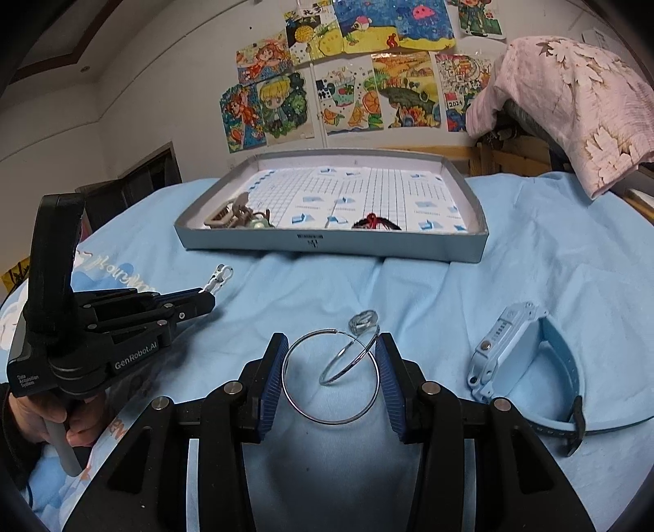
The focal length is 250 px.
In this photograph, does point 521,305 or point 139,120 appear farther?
point 139,120

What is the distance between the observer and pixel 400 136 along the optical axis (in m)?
0.926

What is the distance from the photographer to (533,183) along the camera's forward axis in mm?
256

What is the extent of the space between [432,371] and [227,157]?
1.430m

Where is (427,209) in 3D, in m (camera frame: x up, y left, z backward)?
(0.081, -0.119, -0.282)

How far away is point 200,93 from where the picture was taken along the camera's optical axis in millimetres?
1008

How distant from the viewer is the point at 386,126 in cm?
92.1

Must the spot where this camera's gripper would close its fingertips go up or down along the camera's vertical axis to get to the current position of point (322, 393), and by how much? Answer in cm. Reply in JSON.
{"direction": "down", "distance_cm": 2.4}

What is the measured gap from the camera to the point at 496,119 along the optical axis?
51.3cm

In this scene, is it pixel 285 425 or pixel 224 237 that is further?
pixel 224 237

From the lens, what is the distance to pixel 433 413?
2.49 inches

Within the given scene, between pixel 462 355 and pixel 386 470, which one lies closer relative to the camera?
pixel 386 470

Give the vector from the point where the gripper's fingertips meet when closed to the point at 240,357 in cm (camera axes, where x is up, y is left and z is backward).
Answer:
(-1.7, 5.9, -2.3)

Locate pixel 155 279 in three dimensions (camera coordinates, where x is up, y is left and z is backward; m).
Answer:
(-0.004, 0.211, -0.253)

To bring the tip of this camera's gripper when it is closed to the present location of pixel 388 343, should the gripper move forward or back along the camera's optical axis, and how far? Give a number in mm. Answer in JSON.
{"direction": "back", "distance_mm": 23}

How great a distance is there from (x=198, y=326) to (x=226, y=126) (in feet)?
4.323

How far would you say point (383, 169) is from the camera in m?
0.387

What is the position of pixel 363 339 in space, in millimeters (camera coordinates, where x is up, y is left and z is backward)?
(-39, -21, -151)

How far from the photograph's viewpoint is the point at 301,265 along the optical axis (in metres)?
0.237

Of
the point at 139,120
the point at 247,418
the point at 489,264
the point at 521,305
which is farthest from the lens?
the point at 139,120

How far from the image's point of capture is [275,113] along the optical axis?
1.008 m

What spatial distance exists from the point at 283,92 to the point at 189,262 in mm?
1079

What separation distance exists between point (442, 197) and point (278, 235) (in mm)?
224

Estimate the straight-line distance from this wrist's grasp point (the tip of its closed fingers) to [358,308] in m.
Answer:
0.057

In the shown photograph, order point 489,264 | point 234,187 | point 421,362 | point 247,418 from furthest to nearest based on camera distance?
point 234,187 → point 489,264 → point 421,362 → point 247,418

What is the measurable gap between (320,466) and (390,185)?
33.9cm

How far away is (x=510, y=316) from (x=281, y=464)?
127 millimetres
